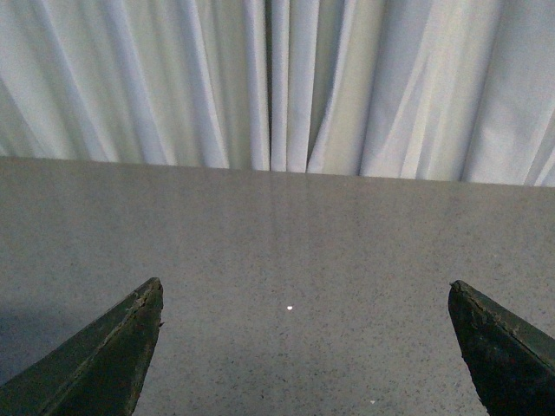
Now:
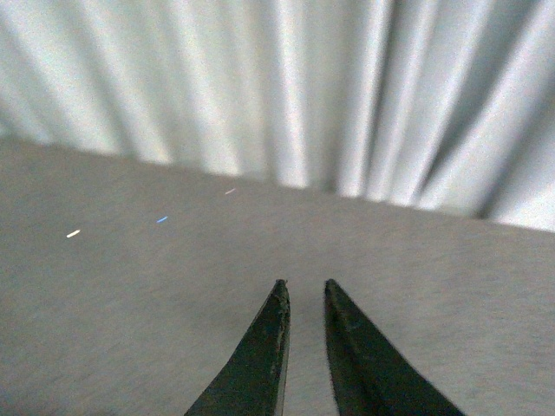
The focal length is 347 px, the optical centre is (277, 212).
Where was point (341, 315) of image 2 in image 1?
on the gripper
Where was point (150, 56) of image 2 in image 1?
[102, 71]
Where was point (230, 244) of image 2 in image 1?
[167, 200]
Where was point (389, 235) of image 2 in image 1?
[288, 185]
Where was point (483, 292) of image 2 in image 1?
[349, 206]
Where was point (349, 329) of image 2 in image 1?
on the gripper
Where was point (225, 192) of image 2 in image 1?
[164, 174]
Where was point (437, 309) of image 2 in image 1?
[317, 217]
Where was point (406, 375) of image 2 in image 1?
on the gripper
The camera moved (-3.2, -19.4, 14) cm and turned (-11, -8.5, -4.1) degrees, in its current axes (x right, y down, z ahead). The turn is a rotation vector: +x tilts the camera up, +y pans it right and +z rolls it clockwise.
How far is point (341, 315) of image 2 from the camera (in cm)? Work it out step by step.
Same point in image 1: it moves with the camera, so can't triangulate
Depth ~ 8.1 cm
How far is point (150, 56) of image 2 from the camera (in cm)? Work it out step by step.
Same point in image 1: (102, 71)
Lens distortion: small
Corrected for the turn = (102, 71) rotated by (11, 8.5, 4.1) degrees = (161, -14)
Parallax in y = -14 - 56 = -70 px
Pixels from centre = -14 - 212 = -226 px
Depth = (focal length * move down - pixels from centre * move ahead) / parallax = (347 * (-19.4) - (-226) * 14) / (-70) = (-6731.8 - (-3164)) / (-70) = -3567.8 / (-70) = 51.0 cm
